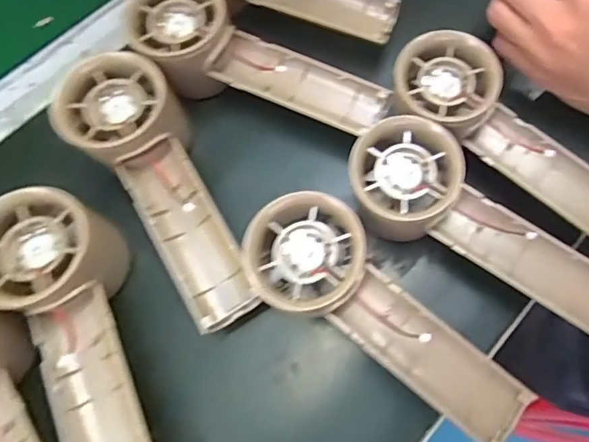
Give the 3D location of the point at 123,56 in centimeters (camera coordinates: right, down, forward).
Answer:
(-9.1, -9.1, 29.2)

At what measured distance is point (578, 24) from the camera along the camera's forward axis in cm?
24.0

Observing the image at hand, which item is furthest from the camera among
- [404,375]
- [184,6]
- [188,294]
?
[184,6]

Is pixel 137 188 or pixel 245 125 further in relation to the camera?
pixel 245 125

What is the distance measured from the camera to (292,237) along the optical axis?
0.869 ft

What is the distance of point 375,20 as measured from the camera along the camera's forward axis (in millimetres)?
315

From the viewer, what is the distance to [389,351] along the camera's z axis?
10.15 inches

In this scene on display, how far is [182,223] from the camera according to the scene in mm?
296

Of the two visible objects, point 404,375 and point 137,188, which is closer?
point 404,375

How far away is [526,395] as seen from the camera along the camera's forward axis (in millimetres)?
243

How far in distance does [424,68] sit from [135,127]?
0.525 ft

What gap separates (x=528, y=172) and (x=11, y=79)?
0.34m

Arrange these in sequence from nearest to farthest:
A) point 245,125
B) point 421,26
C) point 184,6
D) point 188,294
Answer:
1. point 188,294
2. point 184,6
3. point 245,125
4. point 421,26

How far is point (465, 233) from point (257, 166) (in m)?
0.15

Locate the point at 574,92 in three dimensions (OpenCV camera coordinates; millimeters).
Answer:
(164, -75, 271)

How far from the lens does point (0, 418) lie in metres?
0.28

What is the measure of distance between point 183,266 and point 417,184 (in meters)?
0.13

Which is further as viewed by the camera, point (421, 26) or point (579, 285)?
point (421, 26)

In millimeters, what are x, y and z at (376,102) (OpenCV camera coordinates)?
(49, -71, 295)

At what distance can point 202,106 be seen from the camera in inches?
13.35

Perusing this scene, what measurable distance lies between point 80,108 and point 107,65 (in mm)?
28

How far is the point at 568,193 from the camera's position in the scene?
10.70 inches

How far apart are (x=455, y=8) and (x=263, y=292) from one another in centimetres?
31.3
